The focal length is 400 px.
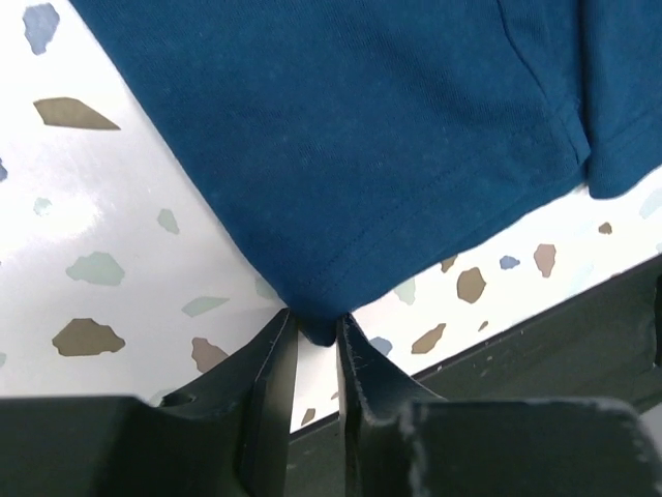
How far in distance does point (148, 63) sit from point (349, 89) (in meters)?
0.056

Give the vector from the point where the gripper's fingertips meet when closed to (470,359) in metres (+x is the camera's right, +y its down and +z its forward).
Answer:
(0.072, 0.027, 0.045)

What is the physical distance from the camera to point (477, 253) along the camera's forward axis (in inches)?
6.70

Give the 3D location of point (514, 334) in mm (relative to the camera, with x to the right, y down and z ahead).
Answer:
(87, 41, 197)

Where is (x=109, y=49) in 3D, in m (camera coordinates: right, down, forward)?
(-0.057, -0.050, 0.099)

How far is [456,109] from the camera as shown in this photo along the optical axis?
5.26 inches

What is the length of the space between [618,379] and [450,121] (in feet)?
0.688

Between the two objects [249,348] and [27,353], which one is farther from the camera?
[27,353]

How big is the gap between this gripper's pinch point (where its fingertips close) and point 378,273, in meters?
0.028

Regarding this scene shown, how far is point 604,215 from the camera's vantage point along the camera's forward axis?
0.616 feet

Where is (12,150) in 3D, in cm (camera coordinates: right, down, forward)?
(-8.4, -2.6, 10.3)

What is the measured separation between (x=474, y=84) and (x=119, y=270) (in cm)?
12.7

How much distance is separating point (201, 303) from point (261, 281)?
0.071ft

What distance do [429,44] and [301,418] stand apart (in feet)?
0.497

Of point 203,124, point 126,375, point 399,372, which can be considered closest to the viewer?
point 399,372

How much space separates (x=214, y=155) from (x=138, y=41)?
33 millimetres

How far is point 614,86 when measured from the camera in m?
0.146

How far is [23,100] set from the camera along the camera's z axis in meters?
0.099

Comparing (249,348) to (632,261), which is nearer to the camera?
(249,348)

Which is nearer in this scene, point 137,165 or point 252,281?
point 137,165

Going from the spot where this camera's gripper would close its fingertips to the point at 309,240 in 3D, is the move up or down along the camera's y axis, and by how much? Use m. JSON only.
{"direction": "up", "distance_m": 0.028}

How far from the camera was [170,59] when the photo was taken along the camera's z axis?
104 mm

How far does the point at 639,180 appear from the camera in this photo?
6.58 inches

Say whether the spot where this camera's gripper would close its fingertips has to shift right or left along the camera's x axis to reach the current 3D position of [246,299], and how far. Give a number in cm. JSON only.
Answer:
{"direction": "left", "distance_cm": 2.4}

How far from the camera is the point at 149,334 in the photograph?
0.445 ft

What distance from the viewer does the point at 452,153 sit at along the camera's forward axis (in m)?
0.140

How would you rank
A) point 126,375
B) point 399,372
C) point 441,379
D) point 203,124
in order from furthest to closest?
1. point 441,379
2. point 126,375
3. point 203,124
4. point 399,372
